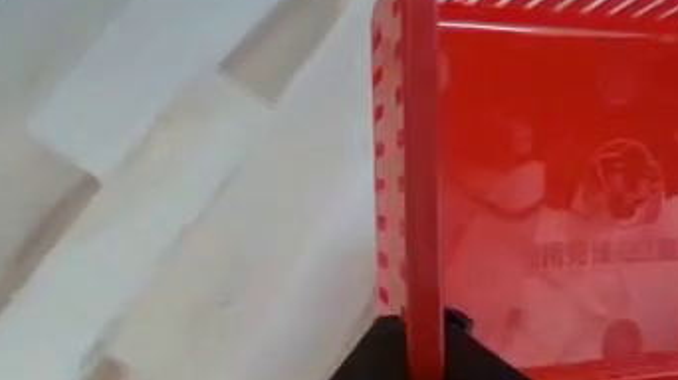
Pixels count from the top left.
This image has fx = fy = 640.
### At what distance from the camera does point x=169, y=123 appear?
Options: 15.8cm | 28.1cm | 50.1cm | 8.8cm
28.1cm

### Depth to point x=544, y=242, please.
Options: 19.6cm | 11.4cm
19.6cm

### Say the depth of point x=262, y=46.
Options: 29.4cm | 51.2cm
29.4cm

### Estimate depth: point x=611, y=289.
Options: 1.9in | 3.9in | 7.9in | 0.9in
7.9in

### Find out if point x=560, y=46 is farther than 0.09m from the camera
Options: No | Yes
Yes

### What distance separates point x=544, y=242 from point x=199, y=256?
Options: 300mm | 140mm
140mm

